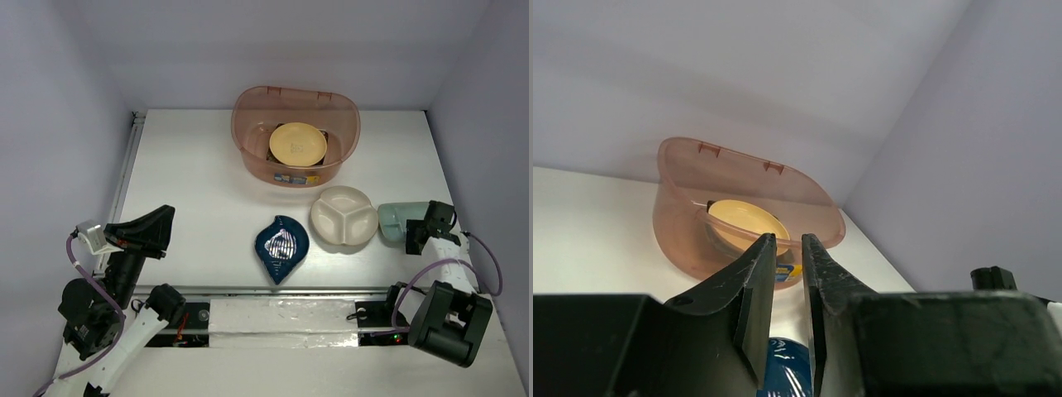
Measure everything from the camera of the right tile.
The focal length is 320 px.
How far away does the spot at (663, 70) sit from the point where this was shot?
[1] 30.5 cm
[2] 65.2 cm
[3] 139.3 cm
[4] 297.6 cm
2
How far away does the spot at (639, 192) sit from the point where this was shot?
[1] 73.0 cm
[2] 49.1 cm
1
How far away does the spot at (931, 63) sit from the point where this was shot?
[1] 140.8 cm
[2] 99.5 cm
2
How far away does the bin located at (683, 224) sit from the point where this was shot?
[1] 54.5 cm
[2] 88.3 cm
1
